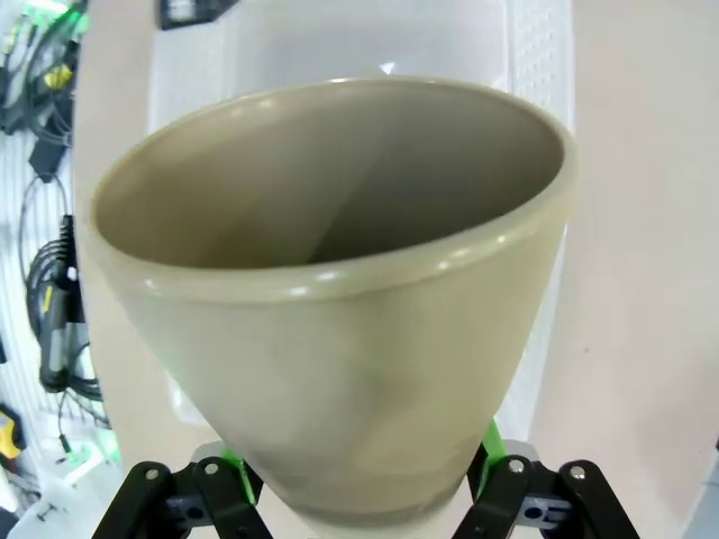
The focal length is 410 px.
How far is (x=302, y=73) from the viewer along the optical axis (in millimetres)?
252

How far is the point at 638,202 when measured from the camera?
0.239 meters

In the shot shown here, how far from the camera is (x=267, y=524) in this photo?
0.331m

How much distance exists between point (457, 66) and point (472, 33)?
0.095 ft

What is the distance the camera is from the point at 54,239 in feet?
1.508

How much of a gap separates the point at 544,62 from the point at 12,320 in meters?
0.798

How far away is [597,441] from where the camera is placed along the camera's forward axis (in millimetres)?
276

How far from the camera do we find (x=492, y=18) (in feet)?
0.748

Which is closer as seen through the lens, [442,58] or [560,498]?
[560,498]

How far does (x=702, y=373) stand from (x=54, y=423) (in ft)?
2.896

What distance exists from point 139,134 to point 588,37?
34.6cm

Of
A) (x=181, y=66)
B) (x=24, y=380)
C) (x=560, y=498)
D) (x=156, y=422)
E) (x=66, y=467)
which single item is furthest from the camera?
(x=24, y=380)

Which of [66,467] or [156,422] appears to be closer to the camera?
[156,422]

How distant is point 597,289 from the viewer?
0.254 metres

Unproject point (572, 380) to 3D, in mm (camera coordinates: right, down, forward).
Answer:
(156, 71, 269)

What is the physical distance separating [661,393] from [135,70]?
0.506m

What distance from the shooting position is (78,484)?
0.435 metres

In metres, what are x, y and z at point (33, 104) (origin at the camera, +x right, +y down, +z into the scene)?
(-0.456, -0.250, 0.388)

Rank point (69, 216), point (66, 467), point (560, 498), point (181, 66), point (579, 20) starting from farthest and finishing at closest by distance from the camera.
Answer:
point (66, 467) > point (69, 216) > point (181, 66) > point (579, 20) > point (560, 498)

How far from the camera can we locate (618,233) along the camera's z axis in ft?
0.804

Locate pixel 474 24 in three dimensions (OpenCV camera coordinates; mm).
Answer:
(77, -178, 231)

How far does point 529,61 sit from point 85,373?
65.6 centimetres

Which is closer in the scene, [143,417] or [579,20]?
[579,20]
